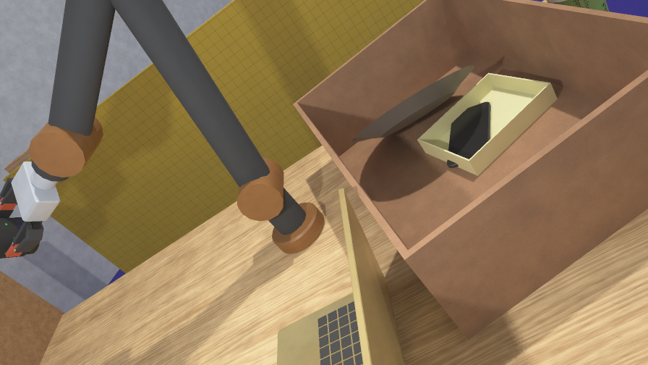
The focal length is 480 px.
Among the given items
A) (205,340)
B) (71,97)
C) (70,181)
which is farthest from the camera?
(70,181)

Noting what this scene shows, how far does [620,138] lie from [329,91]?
62.1cm

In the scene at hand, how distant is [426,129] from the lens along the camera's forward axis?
0.983 metres

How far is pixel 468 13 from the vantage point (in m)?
0.962

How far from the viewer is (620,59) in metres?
0.645

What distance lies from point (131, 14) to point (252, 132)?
84.3 centimetres

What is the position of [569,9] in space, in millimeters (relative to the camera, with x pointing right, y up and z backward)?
(345, 242, -672)

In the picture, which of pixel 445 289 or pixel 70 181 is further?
pixel 70 181

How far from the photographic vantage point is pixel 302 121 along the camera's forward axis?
1531 millimetres

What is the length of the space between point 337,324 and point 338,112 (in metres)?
0.501

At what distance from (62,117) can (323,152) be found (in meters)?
0.590

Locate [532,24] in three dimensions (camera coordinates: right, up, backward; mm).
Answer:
(340, 256, -780)

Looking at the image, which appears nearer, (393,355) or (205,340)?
(393,355)

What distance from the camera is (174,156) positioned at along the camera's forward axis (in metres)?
1.548

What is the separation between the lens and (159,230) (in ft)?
5.566

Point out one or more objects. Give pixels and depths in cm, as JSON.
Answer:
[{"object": "phone", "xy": [470, 132], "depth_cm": 87.2}, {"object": "tray", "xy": [502, 109], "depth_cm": 87.7}, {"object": "plate", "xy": [414, 106], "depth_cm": 83.2}]

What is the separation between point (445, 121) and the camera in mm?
919

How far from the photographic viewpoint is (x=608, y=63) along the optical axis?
0.673 metres
